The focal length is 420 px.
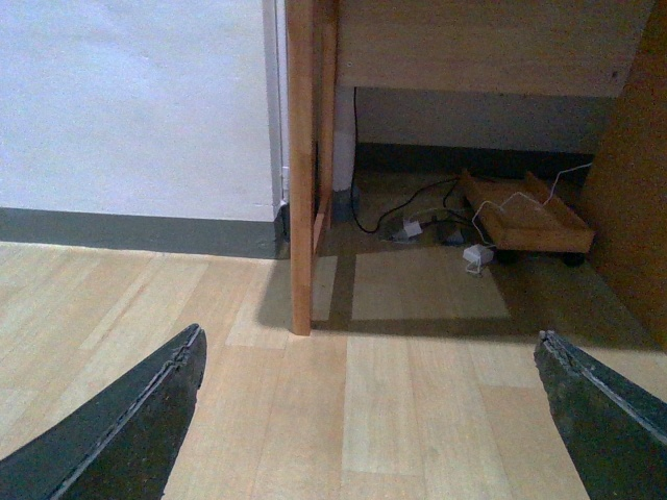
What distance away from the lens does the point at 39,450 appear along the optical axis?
0.062 meters

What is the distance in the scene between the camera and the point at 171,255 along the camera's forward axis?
3.573 ft

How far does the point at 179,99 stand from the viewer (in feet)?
2.827

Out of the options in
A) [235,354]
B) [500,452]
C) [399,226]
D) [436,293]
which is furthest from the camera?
[399,226]

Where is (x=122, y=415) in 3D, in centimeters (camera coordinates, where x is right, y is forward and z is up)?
(-3.5, 6.9, -2.7)

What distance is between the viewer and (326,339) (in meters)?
0.830

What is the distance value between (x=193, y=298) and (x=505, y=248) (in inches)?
30.36

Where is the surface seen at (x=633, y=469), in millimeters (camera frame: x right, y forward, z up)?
(53, 73, -38)

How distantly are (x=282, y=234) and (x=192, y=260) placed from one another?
242 mm

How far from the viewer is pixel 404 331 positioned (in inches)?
33.52

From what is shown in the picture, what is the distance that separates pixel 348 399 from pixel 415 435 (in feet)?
0.405

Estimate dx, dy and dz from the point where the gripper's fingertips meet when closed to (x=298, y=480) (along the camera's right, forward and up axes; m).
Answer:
(-0.057, 0.479, -0.294)

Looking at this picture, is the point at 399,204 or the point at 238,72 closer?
the point at 238,72

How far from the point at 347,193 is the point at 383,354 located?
57.6 cm

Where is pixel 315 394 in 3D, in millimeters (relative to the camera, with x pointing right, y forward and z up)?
(-30, 712, -237)

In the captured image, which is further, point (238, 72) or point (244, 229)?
point (244, 229)

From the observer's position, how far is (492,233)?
109.2 cm

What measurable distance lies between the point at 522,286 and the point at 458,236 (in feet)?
0.805

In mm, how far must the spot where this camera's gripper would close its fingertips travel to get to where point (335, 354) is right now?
712

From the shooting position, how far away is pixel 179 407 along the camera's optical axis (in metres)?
0.086

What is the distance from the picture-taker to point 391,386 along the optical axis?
0.727 metres

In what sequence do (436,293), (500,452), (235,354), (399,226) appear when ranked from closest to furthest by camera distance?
1. (500,452)
2. (235,354)
3. (436,293)
4. (399,226)

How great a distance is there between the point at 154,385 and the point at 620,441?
0.281 feet

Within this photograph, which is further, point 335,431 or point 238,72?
point 238,72

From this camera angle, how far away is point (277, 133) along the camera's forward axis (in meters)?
0.932

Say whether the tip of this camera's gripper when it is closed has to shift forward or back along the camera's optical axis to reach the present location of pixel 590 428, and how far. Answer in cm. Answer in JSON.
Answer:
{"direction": "back", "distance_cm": 2.0}

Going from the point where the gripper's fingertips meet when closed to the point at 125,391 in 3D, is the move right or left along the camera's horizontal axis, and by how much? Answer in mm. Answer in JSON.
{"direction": "left", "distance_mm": 46}
